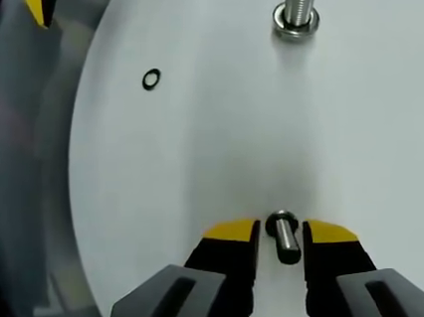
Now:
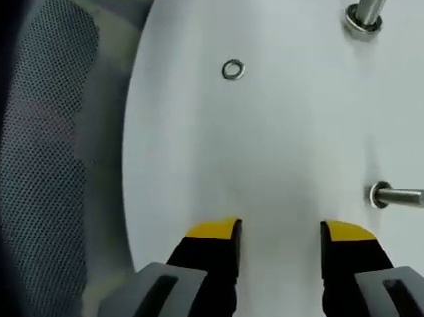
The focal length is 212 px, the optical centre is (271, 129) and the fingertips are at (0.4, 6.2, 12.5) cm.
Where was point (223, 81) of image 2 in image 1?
[143, 91]
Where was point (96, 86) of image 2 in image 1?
[52, 90]
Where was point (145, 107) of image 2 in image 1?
[85, 116]
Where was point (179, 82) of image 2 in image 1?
[110, 91]
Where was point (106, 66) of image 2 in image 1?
[62, 69]
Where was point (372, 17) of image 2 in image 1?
[304, 16]
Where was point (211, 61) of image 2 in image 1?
[135, 71]
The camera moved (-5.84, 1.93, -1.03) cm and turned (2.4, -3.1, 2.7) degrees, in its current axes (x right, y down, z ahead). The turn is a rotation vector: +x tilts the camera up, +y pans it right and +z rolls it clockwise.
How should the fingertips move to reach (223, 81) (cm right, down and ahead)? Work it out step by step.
Same point in image 1: (143, 91)
Lens distortion: too large to triangulate
Estimated depth: about 16.3 cm
Right of the camera: about -3.9 cm
Down from the camera: about -3.9 cm
Offset = (right, down, depth) - fingertips = (-3.9, -3.9, 16.3) - (0.4, 6.2, 12.5) = (-4.3, -10.1, 3.8) cm
Between the fingers? no
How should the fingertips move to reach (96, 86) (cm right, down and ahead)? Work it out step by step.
Same point in image 1: (52, 90)
Lens distortion: large, but it has little effect on this depth
Without the rotation = (52, 90) rotated by (-2.4, 3.1, -2.7) degrees = (74, 110)
Disparity in y = 110 - 86 = 24 px
Pixels from centre = 110 - 129 = -19 px
Depth = (focal length * move down - pixels from centre * move ahead) / disparity = (212 * 1.93 - (-19) * (-1.03)) / 24 = (409.16 - 19.57) / 24 = 389.59 / 24 = 16.2 cm
Right of the camera: about -18.5 cm
Down from the camera: about -4.5 cm
Offset = (right, down, depth) - fingertips = (-18.5, -4.5, 16.2) - (0.4, 6.2, 12.5) = (-18.9, -10.7, 3.7) cm
Between the fingers? no
